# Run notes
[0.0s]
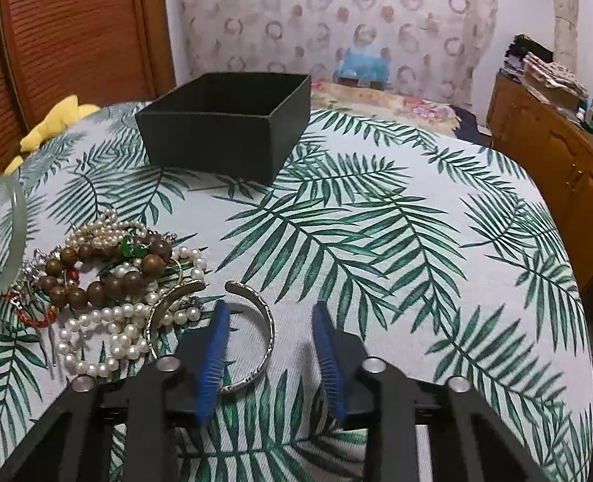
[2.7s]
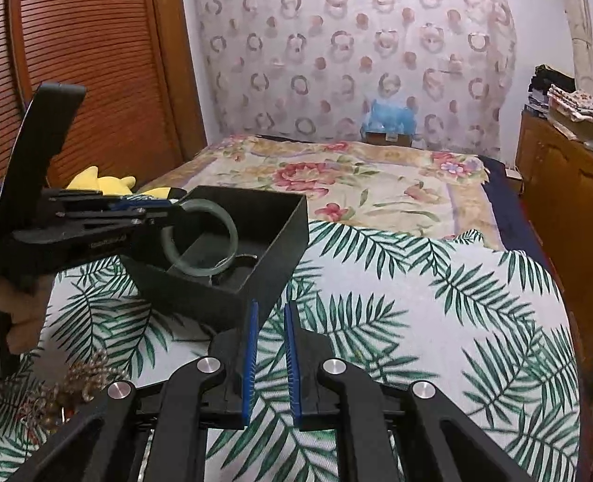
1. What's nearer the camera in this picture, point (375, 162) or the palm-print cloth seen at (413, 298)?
Pretty sure it's the palm-print cloth seen at (413, 298).
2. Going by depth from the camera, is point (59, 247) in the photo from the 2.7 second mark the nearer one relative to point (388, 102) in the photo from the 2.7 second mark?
Yes
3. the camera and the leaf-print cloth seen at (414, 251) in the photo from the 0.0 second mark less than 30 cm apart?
Yes
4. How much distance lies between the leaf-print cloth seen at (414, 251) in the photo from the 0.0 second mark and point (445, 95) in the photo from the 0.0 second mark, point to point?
Approximately 204.4 cm.
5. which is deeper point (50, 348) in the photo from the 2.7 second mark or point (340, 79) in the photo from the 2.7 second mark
Point (340, 79) in the photo from the 2.7 second mark, I'd say.
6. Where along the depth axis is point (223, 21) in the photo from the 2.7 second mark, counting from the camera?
About 167.4 cm.
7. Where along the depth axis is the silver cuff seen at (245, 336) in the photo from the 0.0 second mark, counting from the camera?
Around 13.8 cm.
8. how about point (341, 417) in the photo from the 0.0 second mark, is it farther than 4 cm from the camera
Yes
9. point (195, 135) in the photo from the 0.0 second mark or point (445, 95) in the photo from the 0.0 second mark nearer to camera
Point (195, 135) in the photo from the 0.0 second mark, by the look of it.
